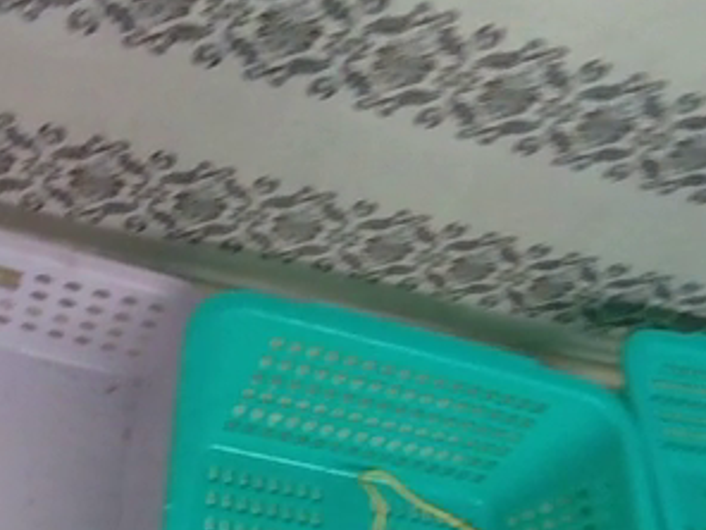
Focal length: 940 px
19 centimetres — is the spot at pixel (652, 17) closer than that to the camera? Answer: No
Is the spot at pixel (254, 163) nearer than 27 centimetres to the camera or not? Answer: No
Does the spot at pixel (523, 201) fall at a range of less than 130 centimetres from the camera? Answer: Yes
